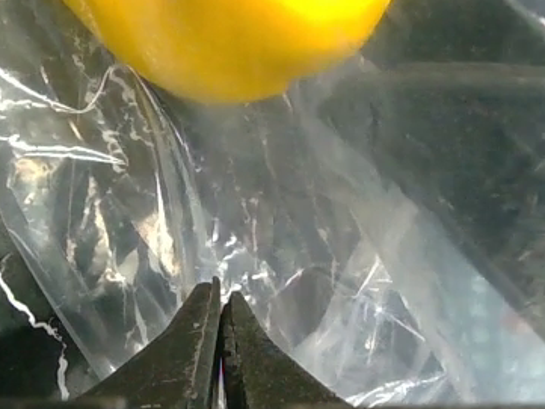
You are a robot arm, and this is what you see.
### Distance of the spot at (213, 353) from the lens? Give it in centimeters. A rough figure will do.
11 centimeters or so.

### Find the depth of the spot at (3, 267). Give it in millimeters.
That's 126 millimeters.

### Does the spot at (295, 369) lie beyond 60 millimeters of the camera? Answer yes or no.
Yes

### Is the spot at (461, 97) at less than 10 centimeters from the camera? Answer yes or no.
No

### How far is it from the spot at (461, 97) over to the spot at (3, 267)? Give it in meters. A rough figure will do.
Somewhere around 0.11 meters.

